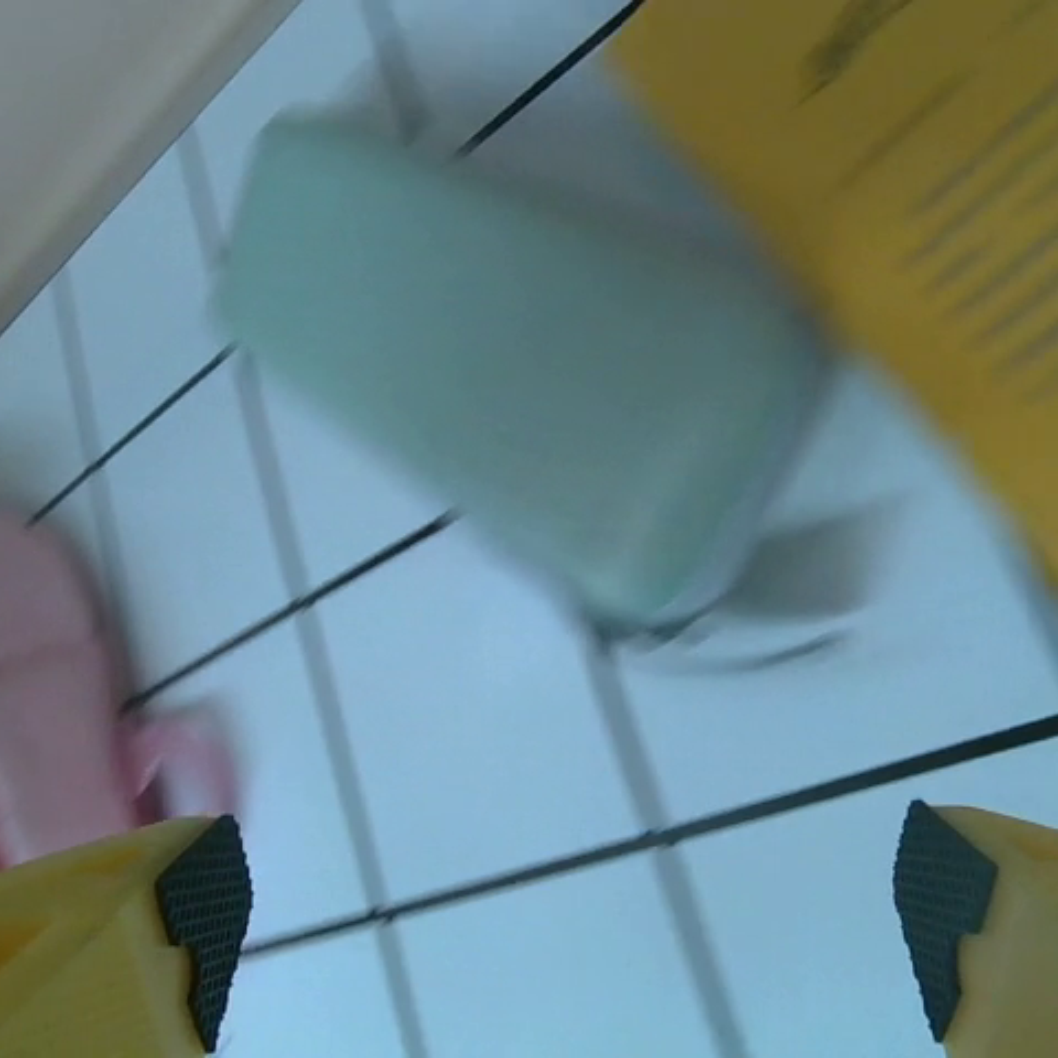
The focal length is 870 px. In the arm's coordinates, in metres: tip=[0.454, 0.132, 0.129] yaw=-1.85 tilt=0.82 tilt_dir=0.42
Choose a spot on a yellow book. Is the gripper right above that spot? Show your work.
Yellow book: pixel (1015, 243)
Spot straight below the gripper: (866, 752)
Gap right in the picture ≈ 0.038 m
Gap up in the picture ≈ 0.097 m
Picture right, in the arm's axes = (cos(yaw), sin(yaw)) = (cos(-1.85), sin(-1.85)) = (-0.276, -0.961)
Picture up, in the arm's axes = (-sin(yaw), cos(yaw)) = (0.961, -0.276)
Move = gap right * picture right + gap up * picture up = 0.038 * (-0.276, -0.961) + 0.097 * (0.961, -0.276) = (0.083, -0.063) m
New position = tip + move = (0.454, 0.132) + (0.083, -0.063) = (0.537, 0.069) m
Distance to move = sqrt(0.083^2 + (-0.063)^2) = 0.104 m
Lined up (within 0.02 m)? 0.104 >= 0.02, so no
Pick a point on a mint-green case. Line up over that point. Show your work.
Mint-green case: pixel (530, 353)
Spot straight below the gripper: (866, 752)
Gap right in the picture ≈ -0.050 m
Gap up in the picture ≈ 0.084 m
Picture right, in the arm's axes = (cos(yaw), sin(yaw)) = (cos(-1.85), sin(-1.85)) = (-0.276, -0.961)
Picture up, in the arm's axes = (-sin(yaw), cos(yaw)) = (0.961, -0.276)
Move = gap right * picture right + gap up * picture up = -0.050 * (-0.276, -0.961) + 0.084 * (0.961, -0.276) = (0.095, 0.025) m
New position = tip + move = (0.454, 0.132) + (0.095, 0.025) = (0.549, 0.157) m
Distance to move = sqrt(0.095^2 + 0.025^2) = 0.098 m
Lined up before moving (within 0.02 m)? 0.098 >= 0.02, so no
